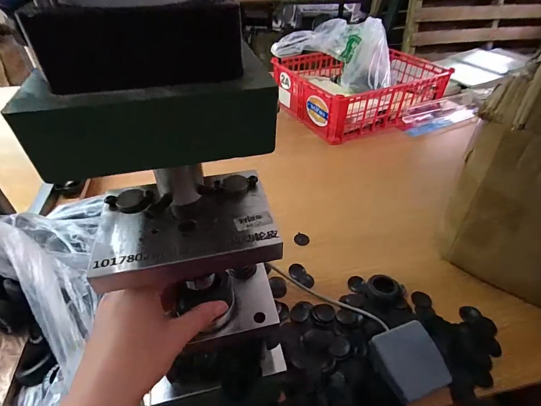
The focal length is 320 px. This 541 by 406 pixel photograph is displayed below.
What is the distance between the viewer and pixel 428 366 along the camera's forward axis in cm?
40.7

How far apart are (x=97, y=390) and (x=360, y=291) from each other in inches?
15.89

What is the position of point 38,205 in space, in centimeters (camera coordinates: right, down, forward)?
(-42.0, 0.4, 57.4)

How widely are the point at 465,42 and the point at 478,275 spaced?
1.842m

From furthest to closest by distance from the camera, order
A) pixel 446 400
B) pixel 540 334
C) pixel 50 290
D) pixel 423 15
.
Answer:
pixel 423 15 > pixel 540 334 > pixel 446 400 > pixel 50 290

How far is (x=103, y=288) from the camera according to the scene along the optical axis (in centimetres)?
21.7

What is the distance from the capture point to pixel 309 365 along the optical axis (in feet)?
1.388

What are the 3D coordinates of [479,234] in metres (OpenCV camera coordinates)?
(0.323, 0.049, 0.491)

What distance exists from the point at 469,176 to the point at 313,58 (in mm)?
723

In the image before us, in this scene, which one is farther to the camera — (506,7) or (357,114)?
(506,7)

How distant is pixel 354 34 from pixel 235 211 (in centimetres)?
89.0

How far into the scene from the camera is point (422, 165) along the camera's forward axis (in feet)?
2.554

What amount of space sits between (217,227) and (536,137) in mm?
410

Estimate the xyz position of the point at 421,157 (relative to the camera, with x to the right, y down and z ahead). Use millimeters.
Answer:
(388, -117, 818)

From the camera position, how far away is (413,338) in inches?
16.61

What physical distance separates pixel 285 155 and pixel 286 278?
359 mm

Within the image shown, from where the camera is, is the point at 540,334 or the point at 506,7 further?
the point at 506,7

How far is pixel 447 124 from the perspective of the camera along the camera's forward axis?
0.902m

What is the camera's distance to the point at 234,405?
1.214 ft

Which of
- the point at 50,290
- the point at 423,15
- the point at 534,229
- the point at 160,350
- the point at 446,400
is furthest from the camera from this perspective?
the point at 423,15

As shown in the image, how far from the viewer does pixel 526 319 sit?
0.468 metres

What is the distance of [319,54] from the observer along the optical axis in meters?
1.036

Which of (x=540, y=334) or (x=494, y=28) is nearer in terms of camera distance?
(x=540, y=334)
